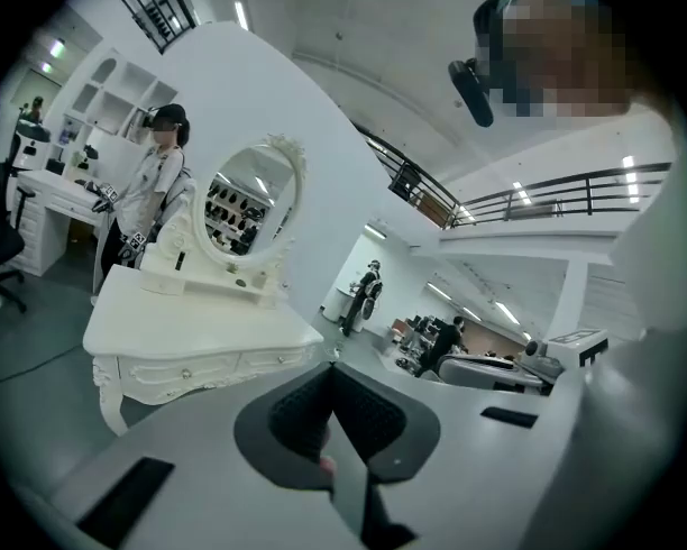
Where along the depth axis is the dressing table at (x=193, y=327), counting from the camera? 0.43 metres.
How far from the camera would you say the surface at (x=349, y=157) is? 1.10 metres.
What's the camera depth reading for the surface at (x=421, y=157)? 4.52 metres.
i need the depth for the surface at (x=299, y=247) 1.04 metres.
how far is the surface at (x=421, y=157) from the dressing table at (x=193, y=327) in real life 6.38 metres.
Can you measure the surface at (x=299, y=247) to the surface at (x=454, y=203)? 3.61 metres.
